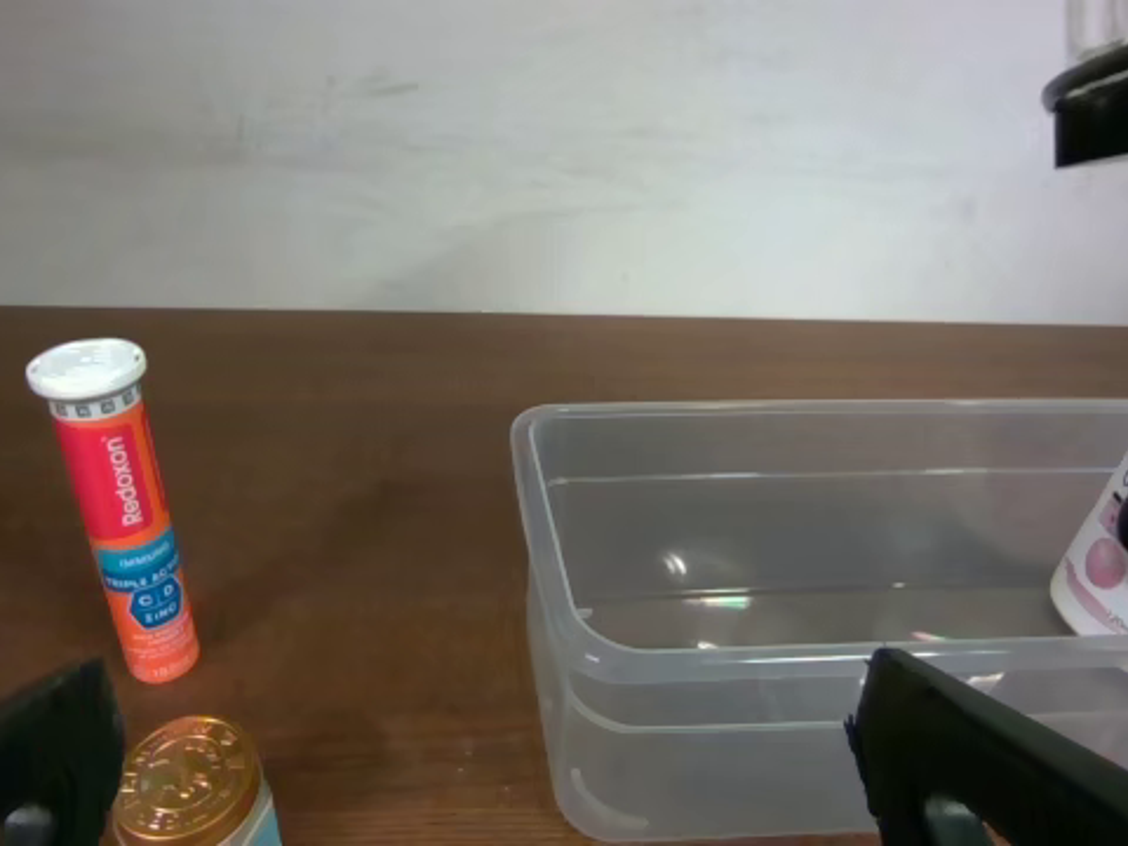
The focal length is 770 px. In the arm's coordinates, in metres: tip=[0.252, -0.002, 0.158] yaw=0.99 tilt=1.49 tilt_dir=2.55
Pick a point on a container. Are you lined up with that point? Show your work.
Container: at (128, 541)
Spot straight below the gripper: below the image
Error right in the image ≈ -0.123 m
Error up in the image ≈ 0.143 m
Image right, in the arm's axes = (cos(yaw), sin(yaw)) = (cos(0.99), sin(0.99)) = (0.549, 0.836)
Image up, in the arm's axes = (-sin(yaw), cos(yaw)) = (-0.836, 0.549)
Move = error right × image right + error up × image up = -0.123 × (0.549, 0.836) + 0.143 × (-0.836, 0.549) = (-0.187, -0.024) m
Target = tip + move = (0.252, -0.002) + (-0.187, -0.024) = (0.065, -0.026) m
Length of the move = √((-0.187)² + (-0.024)²) = 0.189 m
Lined up (within 0.02 m)? 0.189 ≥ 0.02, so no
